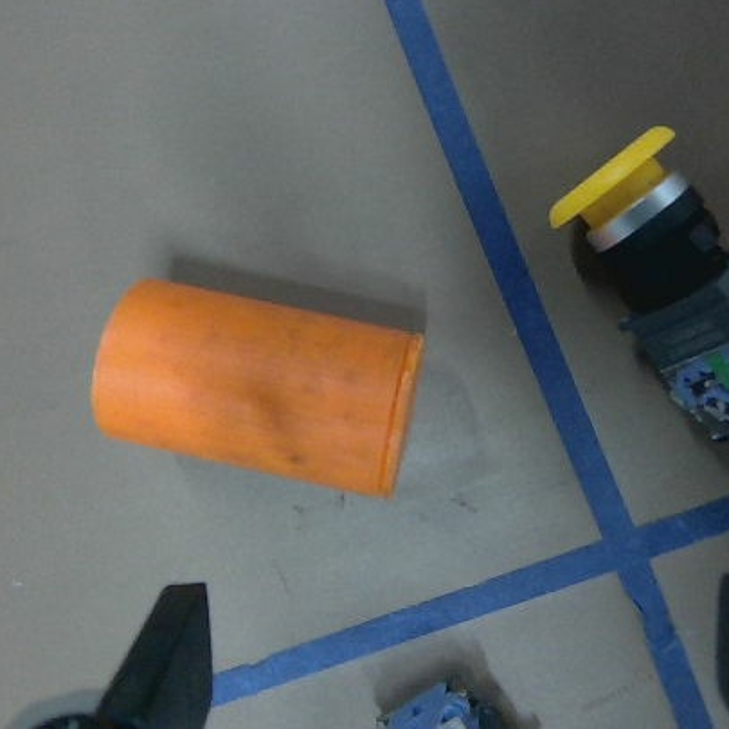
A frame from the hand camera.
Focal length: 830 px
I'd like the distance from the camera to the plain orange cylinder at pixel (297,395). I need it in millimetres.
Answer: 210
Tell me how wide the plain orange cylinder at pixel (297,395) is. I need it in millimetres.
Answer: 44
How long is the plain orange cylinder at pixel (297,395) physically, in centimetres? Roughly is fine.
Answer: 8
